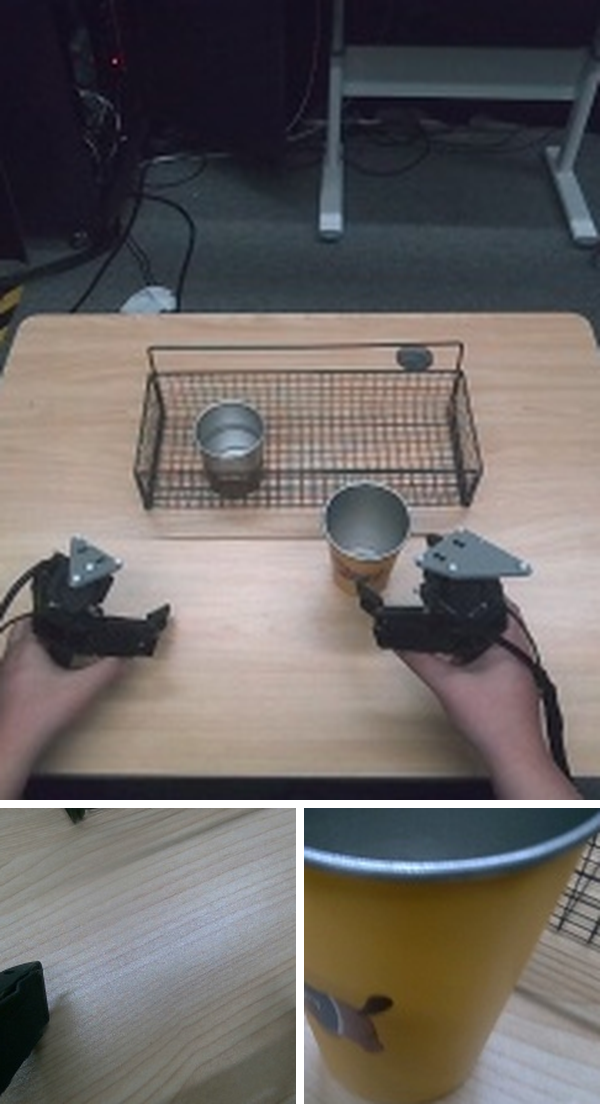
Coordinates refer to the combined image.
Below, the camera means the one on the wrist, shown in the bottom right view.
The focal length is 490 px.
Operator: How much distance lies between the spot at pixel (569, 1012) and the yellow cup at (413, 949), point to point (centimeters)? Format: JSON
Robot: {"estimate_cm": 12.3}
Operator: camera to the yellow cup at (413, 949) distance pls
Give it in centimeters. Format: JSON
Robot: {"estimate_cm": 9.0}
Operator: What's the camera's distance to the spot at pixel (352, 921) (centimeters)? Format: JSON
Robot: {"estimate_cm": 8.4}
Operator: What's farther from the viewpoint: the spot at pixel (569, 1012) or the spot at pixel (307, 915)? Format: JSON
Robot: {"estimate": "spot at pixel (569, 1012)"}
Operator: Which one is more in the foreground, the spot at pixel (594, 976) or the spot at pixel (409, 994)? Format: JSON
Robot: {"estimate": "spot at pixel (409, 994)"}
